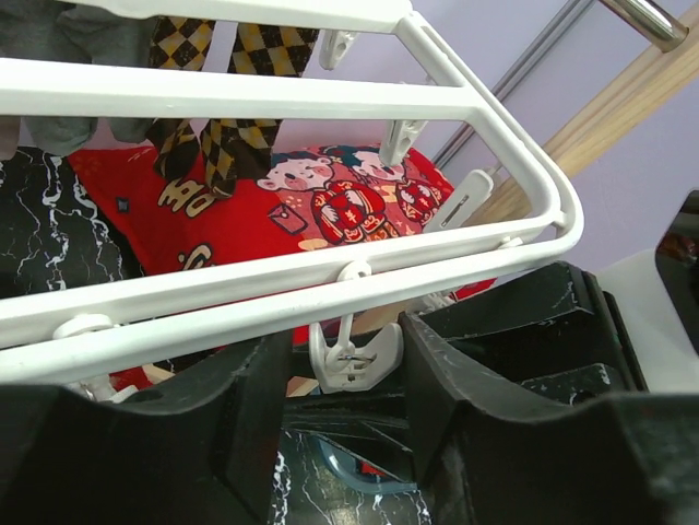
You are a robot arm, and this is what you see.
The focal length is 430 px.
How much extra depth does pixel x=13, y=269 have over pixel x=435, y=368? Approximately 42.6 cm
Tell me the distance from the viewpoint to pixel x=388, y=199. Approximately 67.5 cm
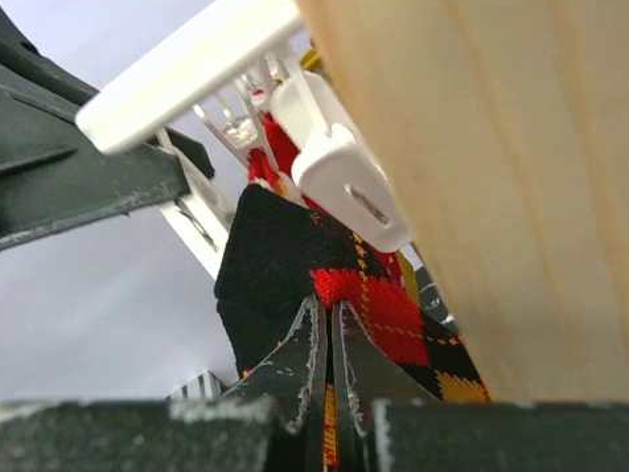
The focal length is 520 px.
How much extra depth does pixel x=16, y=395 have over pixel x=387, y=232? Approximately 59.4 cm
Tell me the distance from the viewpoint to pixel x=90, y=222. Approximately 16.9 cm
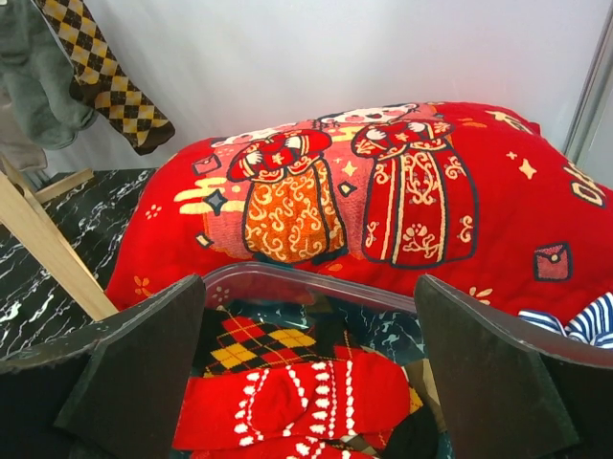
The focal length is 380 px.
Tell me the distance from the viewpoint to pixel x=442, y=312. Approximately 11.8 cm
